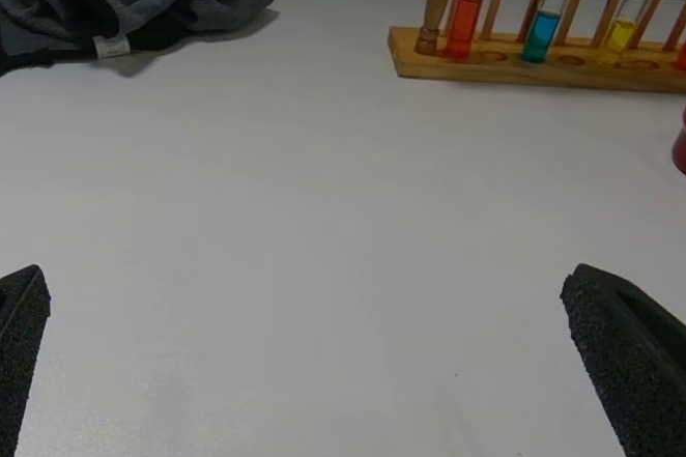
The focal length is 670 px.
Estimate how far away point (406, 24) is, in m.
0.546
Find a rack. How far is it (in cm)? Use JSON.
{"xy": [644, 70], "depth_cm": 48.9}
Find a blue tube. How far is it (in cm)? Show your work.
Pixel: (547, 19)
Opposite edges: (531, 61), (549, 11)
Size in the image = √((549 − 531)² + (61 − 11)²) = 53 px
Actual size ≈ 3.7 cm
Depth = focal length × actual size / size in the image = 670 × 3.7 / 53 = 46.8 cm
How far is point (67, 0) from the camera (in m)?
0.476
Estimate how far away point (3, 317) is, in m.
0.106
